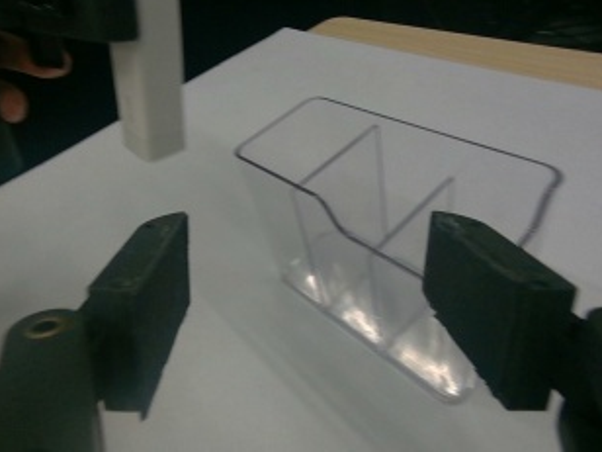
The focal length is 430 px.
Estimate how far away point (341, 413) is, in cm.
20.6
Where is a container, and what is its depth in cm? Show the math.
Position in the image: (350, 173)
Opposite edges: (333, 319), (415, 126)
Span in the image = sqrt((415 - 333)**2 + (319 - 126)**2) = 210 px
Real span ~ 11.1 cm
Depth = focal length * real span / span in the image = 430 * 11.1 / 210 = 22.7 cm
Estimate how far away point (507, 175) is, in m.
0.168
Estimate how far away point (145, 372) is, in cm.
6.9
